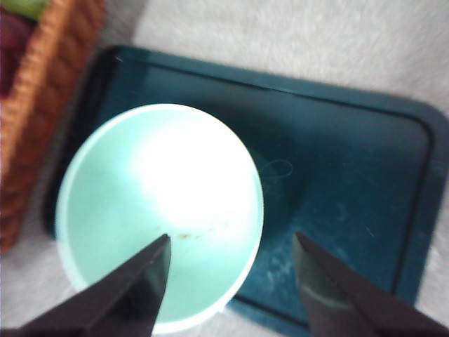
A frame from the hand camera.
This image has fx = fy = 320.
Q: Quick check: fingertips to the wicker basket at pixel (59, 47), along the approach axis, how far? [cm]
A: roughly 13 centimeters
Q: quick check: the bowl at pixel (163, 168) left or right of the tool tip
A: left
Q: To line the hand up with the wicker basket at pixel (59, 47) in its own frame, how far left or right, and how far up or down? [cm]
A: left 12 centimeters, up 7 centimeters
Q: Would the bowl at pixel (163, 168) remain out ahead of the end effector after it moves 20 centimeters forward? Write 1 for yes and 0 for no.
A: 0
